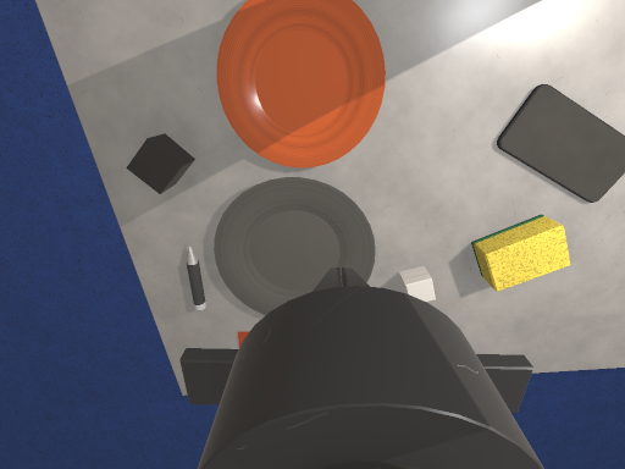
the marker @ (195, 281) depth (from camera): 438 millimeters
the plate @ (289, 241) range from camera: 424 millimeters
distance camera to pixel (455, 131): 370 millimeters
the plate @ (289, 241) to the sponge @ (521, 252) dist: 288 millimeters
distance the block @ (418, 283) to the marker @ (195, 281): 299 millimeters
the phone @ (565, 143) camera range: 366 millimeters
true distance the phone @ (565, 143) to pixel (280, 156): 330 millimeters
